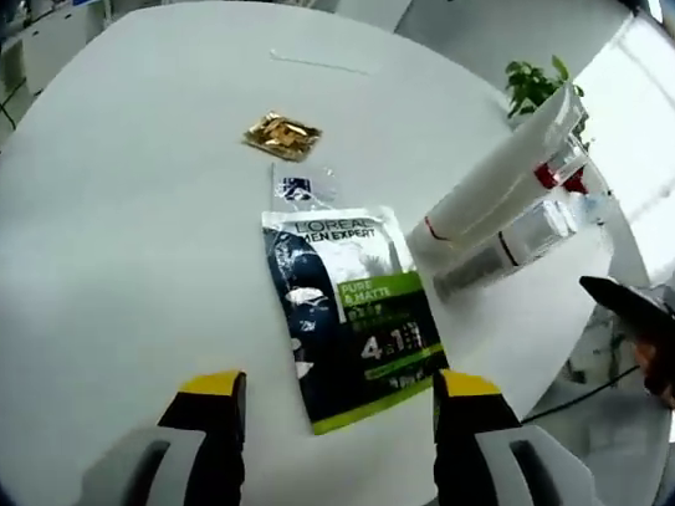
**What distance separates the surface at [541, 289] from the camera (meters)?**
0.294 m

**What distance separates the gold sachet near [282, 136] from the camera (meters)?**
0.240 m

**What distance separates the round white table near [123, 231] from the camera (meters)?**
0.146 m

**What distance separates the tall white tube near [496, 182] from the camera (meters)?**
0.146 m

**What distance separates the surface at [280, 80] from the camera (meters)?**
0.298 m

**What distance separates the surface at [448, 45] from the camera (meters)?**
2.064 m

